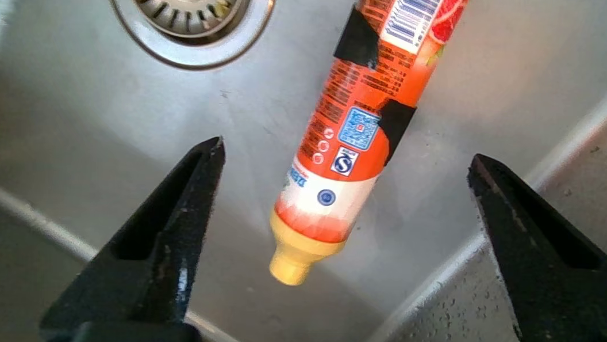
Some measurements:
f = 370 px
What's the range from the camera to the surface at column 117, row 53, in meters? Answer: 0.260 m
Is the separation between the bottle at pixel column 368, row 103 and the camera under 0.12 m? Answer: no
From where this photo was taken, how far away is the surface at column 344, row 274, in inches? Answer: 11.3 in
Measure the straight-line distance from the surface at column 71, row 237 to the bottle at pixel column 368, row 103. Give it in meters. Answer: 0.266 m
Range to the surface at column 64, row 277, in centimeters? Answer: 28.6 cm
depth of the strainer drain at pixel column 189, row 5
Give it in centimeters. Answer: 24.5 cm
